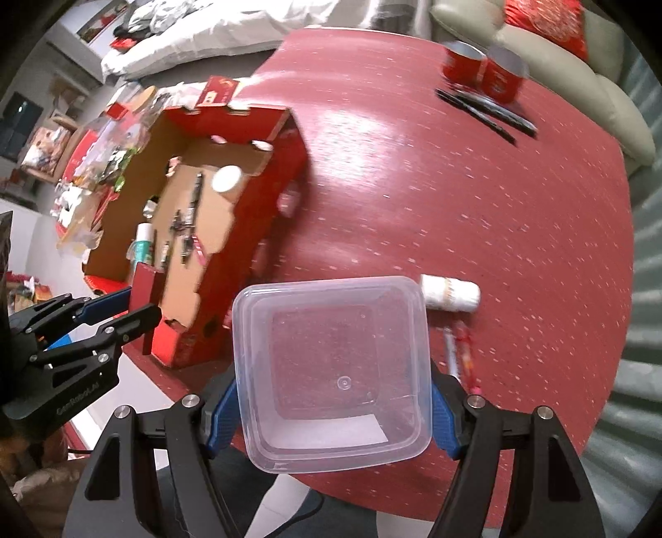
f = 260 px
The camera is separated from pixel <433, 265> by 258 mm.
Pixel <521, 275> and pixel <209, 408> sit about 312 mm from each other.
Pixel <419, 91> appears at a camera distance of 286 mm.
The range from the camera to pixel <255, 241> is 272 mm.
The segment joining pixel <279, 423> and pixel <433, 265> has a length of 228 mm.
Pixel <521, 275> sits 238 mm from the camera.
